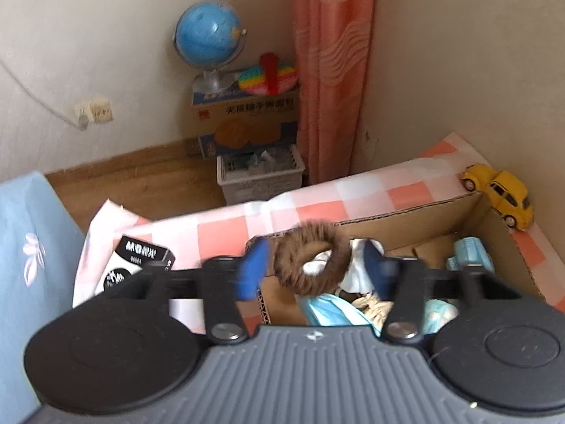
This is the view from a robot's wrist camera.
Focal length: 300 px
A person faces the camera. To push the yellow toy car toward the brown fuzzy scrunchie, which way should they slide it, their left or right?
Right.
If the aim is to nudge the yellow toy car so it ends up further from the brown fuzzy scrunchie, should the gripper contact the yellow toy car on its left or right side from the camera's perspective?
Left.
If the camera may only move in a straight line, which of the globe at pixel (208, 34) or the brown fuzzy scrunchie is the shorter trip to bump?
The brown fuzzy scrunchie.
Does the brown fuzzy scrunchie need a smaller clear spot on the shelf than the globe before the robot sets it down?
Yes.
